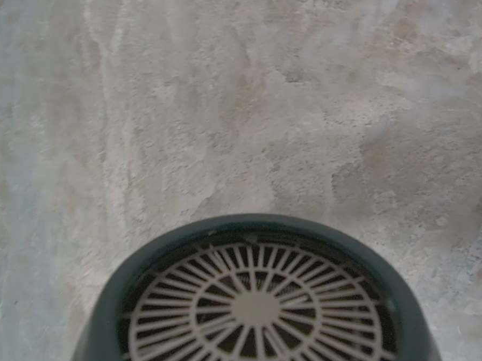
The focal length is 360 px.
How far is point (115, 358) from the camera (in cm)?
6.3
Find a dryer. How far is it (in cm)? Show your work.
Position in the image: (253, 333)
Edges: (81, 334), (431, 334)
Apparent size = 431 − 81 = 350 px
Real size ≈ 6.6 cm
Distance from the camera = focal length × real size / apparent size = 360 × 6.6 / 350 = 6.8 cm
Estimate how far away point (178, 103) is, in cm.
22.1
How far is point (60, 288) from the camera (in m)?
0.223
